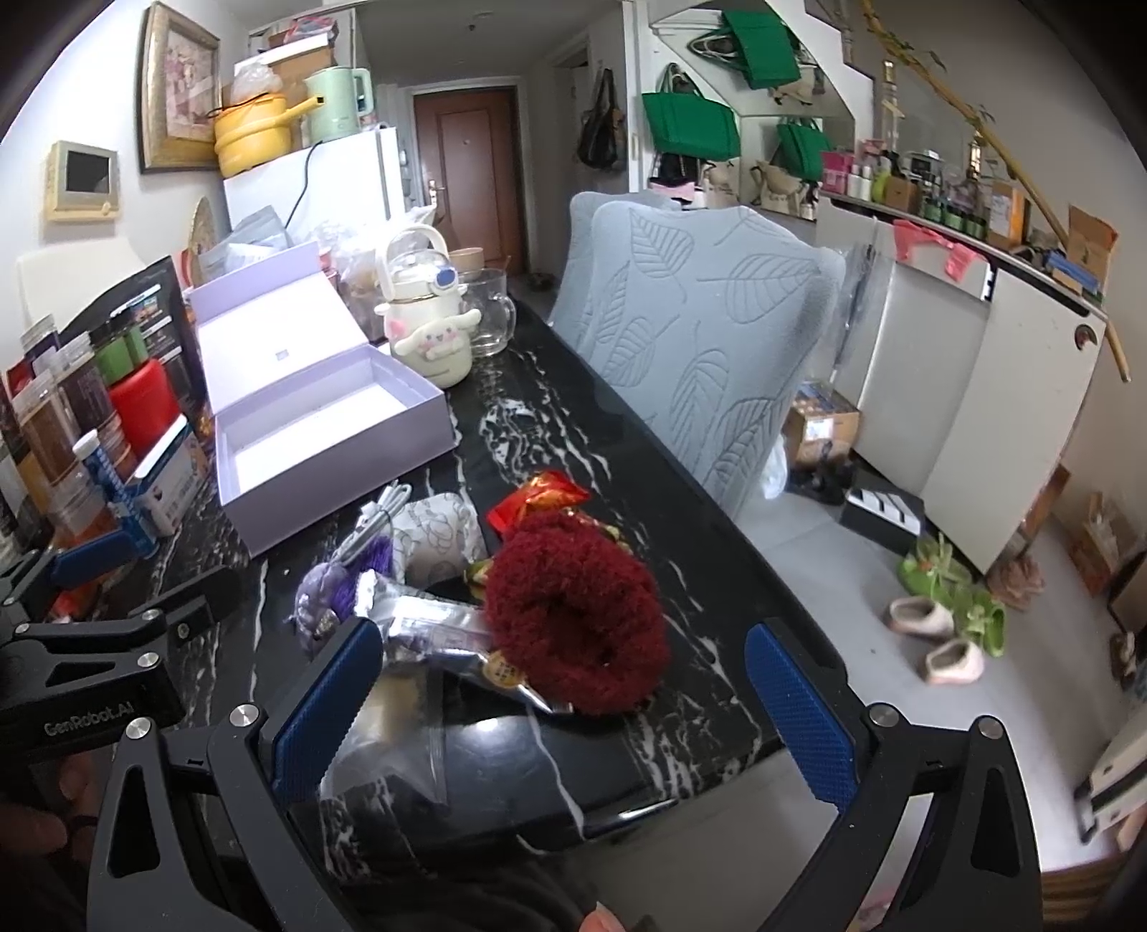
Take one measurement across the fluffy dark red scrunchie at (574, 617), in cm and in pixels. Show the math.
True size ≈ 7.9 cm
Opposite edges: (520, 673), (634, 556)
Apparent size = √((634 - 520)² + (673 - 556)²) = 163 px
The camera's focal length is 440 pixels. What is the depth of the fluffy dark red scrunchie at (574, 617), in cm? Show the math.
Depth = focal length · true size / apparent size = 440 · 7.9 / 163 = 21.3 cm
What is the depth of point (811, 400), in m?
1.436
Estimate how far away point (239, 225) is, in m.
0.537
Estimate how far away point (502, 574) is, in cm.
19.7
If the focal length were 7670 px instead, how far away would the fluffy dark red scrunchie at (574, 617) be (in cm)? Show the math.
Depth = focal length · true size / apparent size = 7670 · 7.9 / 163 = 371.7 cm
